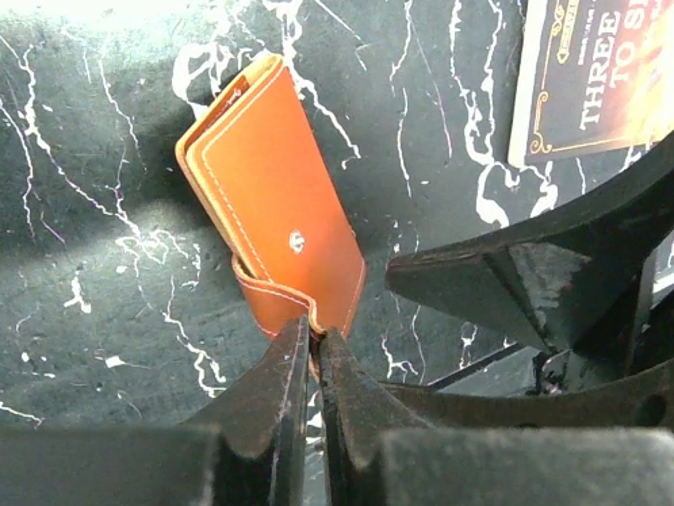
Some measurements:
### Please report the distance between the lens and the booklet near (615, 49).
11.5 inches

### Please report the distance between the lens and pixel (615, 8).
11.0 inches

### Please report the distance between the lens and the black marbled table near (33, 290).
7.7 inches

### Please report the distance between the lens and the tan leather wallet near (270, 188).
7.0 inches

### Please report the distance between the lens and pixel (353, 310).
9.1 inches

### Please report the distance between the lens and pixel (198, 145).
5.9 inches

